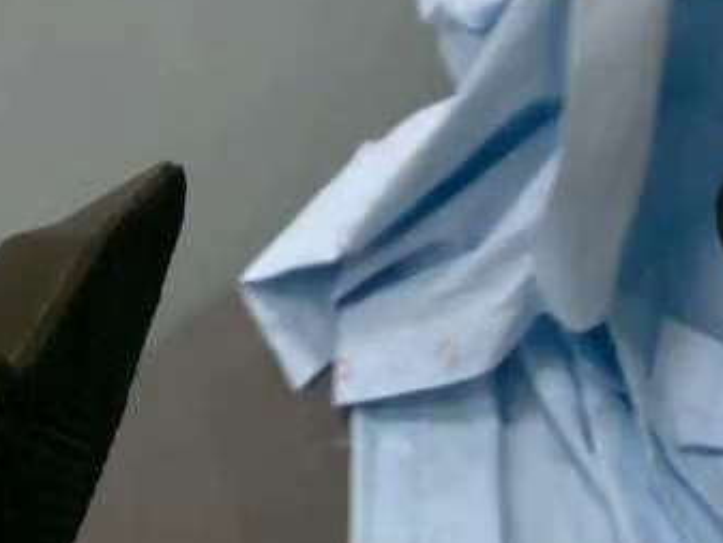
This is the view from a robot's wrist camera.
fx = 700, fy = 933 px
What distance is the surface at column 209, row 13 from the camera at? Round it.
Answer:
Depth: 62cm.
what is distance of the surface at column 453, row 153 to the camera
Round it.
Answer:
Maybe 38cm.
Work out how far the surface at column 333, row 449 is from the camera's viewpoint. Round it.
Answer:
Maybe 43cm.
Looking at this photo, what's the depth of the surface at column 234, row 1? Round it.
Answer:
Maybe 63cm.
